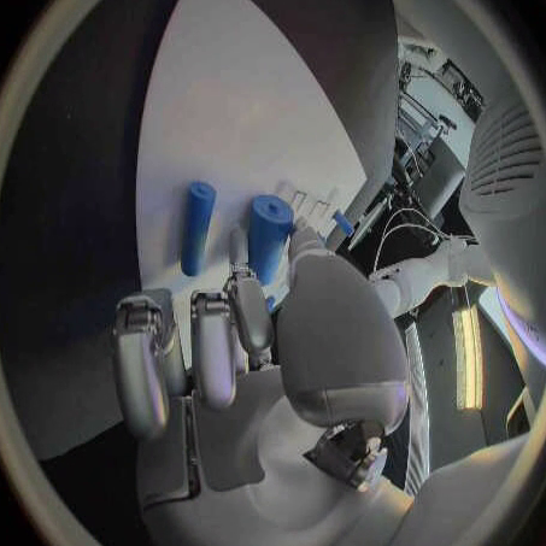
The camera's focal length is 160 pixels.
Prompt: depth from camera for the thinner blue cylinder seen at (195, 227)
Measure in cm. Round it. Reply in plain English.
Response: Roughly 8 cm from the viewpoint.

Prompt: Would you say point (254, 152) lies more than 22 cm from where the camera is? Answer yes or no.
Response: no

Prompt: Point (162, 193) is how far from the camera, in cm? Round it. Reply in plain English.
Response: The depth is 7 cm.

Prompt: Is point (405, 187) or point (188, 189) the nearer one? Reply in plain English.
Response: Going with point (188, 189).

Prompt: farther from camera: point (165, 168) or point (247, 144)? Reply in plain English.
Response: Point (247, 144) is farther.

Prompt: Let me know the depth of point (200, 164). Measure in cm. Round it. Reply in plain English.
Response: 7 cm from the camera.

